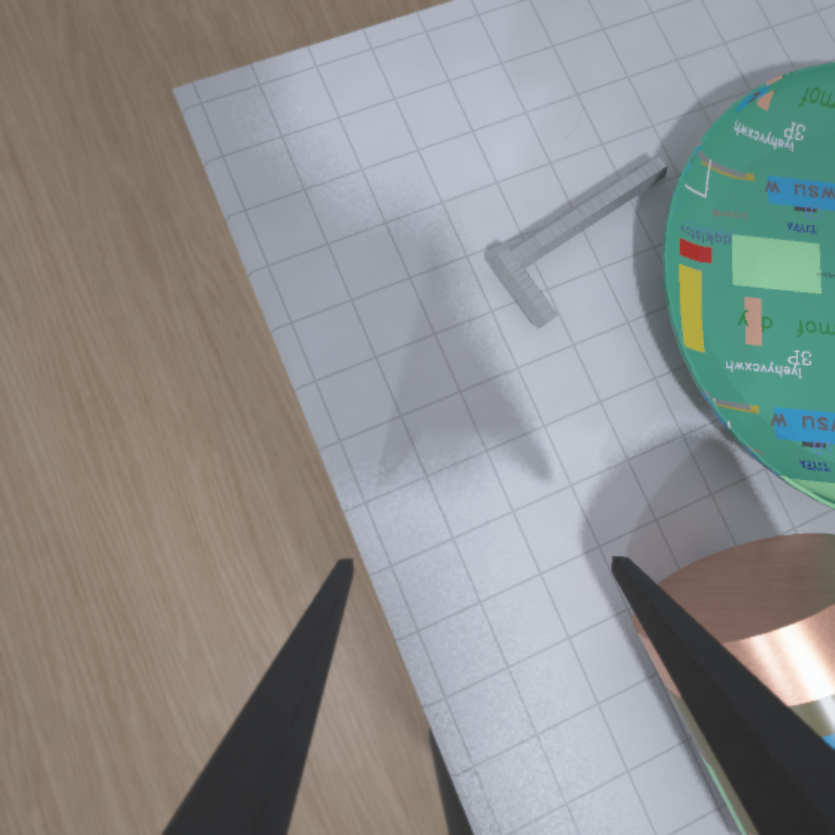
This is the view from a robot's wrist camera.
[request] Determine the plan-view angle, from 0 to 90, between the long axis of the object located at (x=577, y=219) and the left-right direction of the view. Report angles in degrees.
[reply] 35
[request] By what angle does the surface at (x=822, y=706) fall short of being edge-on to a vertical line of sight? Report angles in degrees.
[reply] 67
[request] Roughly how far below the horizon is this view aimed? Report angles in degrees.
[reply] 81
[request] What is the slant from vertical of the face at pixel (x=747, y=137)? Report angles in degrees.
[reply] 64
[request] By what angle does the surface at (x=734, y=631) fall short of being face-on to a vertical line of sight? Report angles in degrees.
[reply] 90
